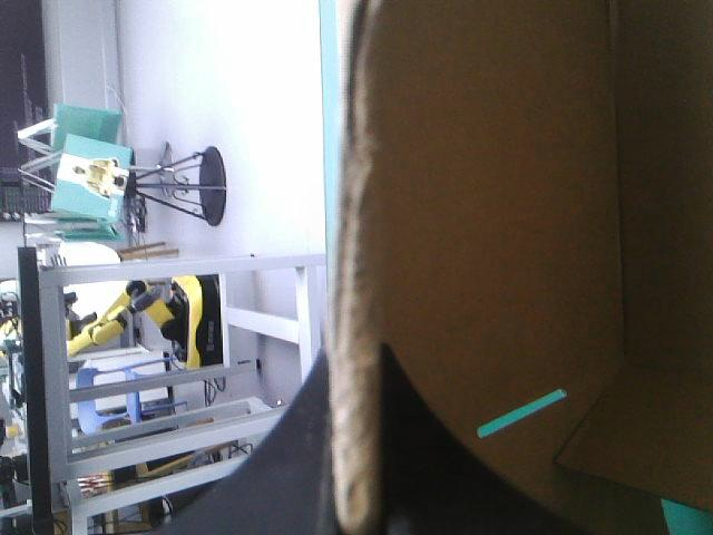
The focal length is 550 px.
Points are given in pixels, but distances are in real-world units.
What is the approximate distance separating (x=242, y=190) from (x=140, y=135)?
7.497 ft

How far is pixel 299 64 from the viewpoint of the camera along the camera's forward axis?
271.7cm

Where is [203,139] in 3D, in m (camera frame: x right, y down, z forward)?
(-1.054, -0.711, 3.919)

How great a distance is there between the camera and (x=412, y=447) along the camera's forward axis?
0.077 metres

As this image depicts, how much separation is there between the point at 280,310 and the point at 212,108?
5.140 feet

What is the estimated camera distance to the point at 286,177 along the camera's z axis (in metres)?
2.871

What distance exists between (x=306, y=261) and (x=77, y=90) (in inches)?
152.46

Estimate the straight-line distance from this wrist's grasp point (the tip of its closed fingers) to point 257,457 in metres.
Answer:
0.047

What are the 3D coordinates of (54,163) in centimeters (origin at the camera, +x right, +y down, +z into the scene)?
(-220.5, -56.8, 412.0)

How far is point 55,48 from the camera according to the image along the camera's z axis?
488.6cm

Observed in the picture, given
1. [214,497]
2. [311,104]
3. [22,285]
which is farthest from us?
[311,104]

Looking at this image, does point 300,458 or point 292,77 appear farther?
point 292,77

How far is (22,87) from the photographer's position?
471.1 cm

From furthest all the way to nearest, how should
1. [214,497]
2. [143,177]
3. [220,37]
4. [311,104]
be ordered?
[143,177], [220,37], [311,104], [214,497]

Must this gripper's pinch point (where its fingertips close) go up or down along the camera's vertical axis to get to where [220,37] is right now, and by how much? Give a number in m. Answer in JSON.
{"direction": "up", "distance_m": 1.340}

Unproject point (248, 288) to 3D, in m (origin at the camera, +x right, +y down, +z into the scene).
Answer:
(-0.638, 0.299, 3.416)

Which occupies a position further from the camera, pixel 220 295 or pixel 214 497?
pixel 220 295

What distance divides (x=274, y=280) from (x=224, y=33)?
1.637 meters

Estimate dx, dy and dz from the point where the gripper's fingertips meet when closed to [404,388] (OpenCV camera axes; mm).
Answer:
(8, -6, -25)

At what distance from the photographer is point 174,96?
174.12 inches

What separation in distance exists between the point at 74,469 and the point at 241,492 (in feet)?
6.741

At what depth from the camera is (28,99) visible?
473.0 centimetres

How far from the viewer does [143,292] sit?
3.781 meters

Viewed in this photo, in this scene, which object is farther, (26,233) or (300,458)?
(26,233)

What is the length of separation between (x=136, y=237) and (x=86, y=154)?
1118 mm

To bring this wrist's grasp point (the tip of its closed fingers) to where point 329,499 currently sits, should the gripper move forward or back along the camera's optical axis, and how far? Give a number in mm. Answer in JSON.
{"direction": "back", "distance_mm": 55}

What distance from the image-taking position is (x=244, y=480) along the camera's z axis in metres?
0.069
